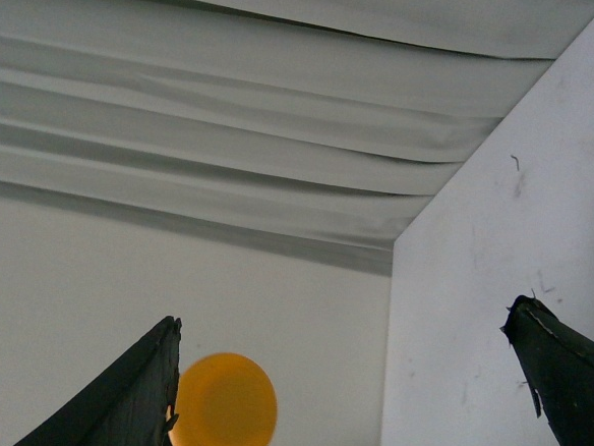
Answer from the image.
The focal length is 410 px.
<question>i need the depth for the spot at pixel (398, 150)</question>
<answer>672mm.</answer>
<question>Give me the depth of the spot at pixel (377, 363).</question>
<answer>940mm.</answer>
<question>Measure how much further back the spot at pixel (125, 56) is relative to the spot at pixel (557, 9).</question>
<answer>91mm.</answer>
<question>what depth is the spot at pixel (542, 198) at</question>
<answer>476mm.</answer>
<question>When you look at this picture and think about how far things are from the camera, which would you say is nearer, the spot at pixel (475, 86) or the spot at pixel (324, 274)?</question>
<answer>The spot at pixel (475, 86).</answer>
<question>From the spot at pixel (475, 86), how far is the spot at pixel (377, 363)?</question>
<answer>653mm.</answer>
